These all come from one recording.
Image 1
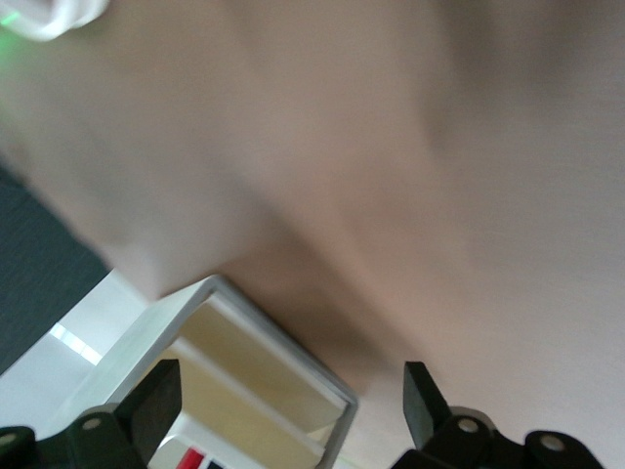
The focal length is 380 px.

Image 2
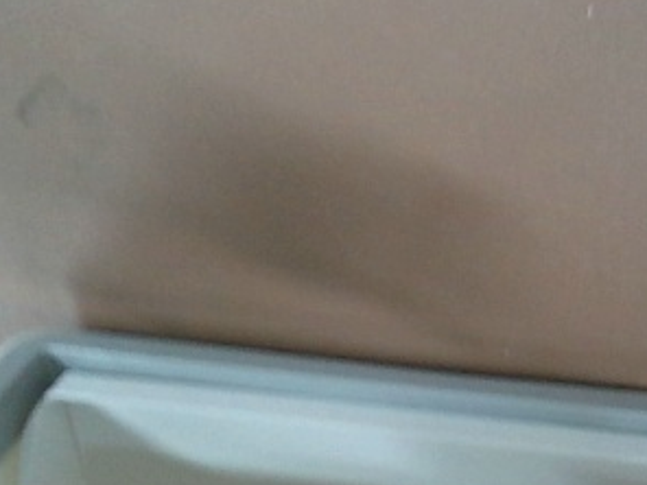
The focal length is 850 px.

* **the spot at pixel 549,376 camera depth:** 26.4 centimetres
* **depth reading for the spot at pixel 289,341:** 28.3 centimetres
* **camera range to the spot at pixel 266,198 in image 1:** 28.9 centimetres
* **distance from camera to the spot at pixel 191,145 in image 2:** 25.8 centimetres
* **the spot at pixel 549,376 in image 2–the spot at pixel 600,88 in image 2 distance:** 9.5 centimetres
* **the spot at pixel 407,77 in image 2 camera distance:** 23.2 centimetres
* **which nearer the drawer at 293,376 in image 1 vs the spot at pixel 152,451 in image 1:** The spot at pixel 152,451 in image 1
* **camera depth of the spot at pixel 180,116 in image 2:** 25.5 centimetres
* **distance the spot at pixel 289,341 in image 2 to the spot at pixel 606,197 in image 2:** 11.3 centimetres
